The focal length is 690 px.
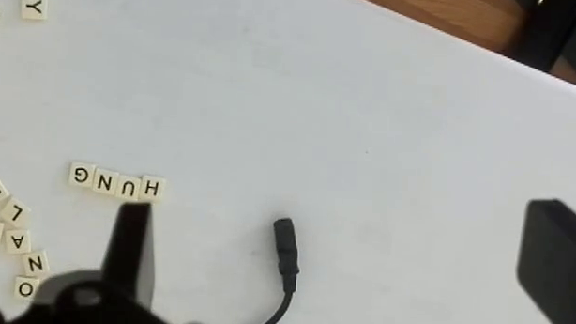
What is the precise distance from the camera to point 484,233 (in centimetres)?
61.9

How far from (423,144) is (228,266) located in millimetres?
193

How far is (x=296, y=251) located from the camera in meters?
0.56

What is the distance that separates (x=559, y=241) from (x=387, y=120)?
433 mm

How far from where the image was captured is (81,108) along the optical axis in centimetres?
52.6

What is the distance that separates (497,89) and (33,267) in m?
0.41

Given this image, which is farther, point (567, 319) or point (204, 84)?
point (204, 84)

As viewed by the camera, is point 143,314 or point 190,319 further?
point 190,319

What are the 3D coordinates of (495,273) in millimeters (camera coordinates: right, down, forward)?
(179, 97, 630)

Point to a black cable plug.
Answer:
(285, 250)

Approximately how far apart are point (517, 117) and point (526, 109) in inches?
0.41

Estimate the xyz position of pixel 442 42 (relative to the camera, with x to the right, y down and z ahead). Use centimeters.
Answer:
(12.4, -9.8, 57.7)

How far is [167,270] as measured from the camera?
1.861ft

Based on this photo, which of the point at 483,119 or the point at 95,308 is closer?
the point at 95,308

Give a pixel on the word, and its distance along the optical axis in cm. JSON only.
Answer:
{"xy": [106, 180], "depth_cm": 54.0}

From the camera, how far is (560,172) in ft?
2.04

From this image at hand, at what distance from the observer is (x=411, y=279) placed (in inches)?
24.19

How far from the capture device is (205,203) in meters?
0.56

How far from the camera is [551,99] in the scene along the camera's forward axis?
60.7cm
